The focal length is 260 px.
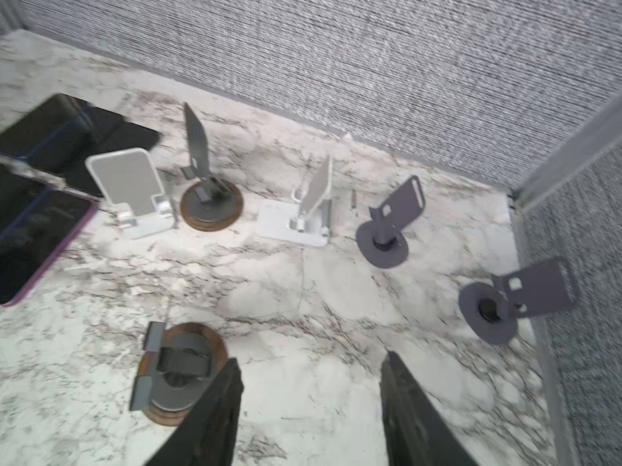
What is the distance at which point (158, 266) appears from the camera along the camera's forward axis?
0.343 m

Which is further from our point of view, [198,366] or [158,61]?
[158,61]

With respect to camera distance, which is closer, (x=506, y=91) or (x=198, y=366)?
(x=198, y=366)

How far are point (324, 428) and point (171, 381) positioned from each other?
169mm

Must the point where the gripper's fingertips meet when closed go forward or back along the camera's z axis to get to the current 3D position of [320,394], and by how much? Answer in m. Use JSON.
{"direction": "forward", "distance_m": 0.208}

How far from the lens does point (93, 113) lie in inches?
17.54

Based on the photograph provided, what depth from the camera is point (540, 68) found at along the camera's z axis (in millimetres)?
415

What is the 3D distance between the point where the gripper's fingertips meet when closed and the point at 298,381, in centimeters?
23.8

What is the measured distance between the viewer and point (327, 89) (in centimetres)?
52.8

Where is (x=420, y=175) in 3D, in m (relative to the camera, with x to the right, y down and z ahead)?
(0.215, -0.108, 0.519)

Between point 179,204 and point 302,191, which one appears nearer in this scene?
point 179,204

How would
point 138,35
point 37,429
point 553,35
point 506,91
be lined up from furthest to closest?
point 138,35, point 506,91, point 553,35, point 37,429

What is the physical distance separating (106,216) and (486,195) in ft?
2.155

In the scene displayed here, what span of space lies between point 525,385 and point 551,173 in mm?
378

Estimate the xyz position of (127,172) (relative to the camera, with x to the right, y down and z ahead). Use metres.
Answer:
(-0.227, -0.070, 0.312)

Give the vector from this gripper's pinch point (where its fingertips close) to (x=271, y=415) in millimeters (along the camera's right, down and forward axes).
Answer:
(-38, 136, 189)

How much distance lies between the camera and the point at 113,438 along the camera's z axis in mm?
254

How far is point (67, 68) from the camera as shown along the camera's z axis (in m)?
0.509

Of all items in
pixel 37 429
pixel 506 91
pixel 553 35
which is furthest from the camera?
pixel 506 91

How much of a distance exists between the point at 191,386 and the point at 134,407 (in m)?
0.058

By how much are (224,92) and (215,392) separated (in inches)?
24.64

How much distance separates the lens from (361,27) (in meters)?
0.437

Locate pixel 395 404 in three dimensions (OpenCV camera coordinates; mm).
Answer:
(26, 49, 83)

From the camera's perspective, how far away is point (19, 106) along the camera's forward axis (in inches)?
17.21

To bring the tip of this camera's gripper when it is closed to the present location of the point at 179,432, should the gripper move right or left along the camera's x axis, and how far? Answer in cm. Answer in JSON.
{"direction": "left", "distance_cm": 2.7}

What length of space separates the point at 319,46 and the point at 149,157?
1.182 ft

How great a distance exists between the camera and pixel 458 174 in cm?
57.8
